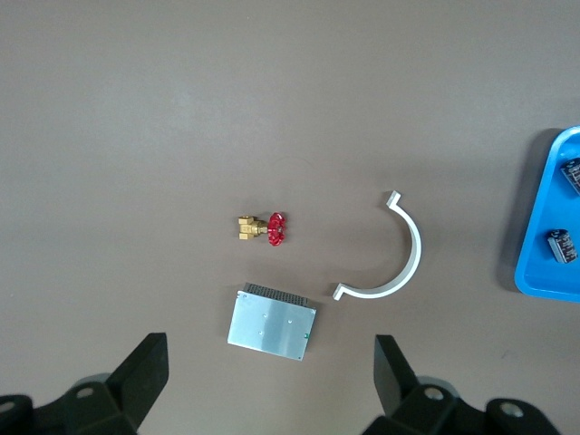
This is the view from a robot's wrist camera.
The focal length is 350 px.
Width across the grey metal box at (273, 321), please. 13 cm
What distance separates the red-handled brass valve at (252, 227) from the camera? 55 cm
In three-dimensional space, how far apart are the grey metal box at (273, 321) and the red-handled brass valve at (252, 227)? 16 cm
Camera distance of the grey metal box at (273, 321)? 57 cm
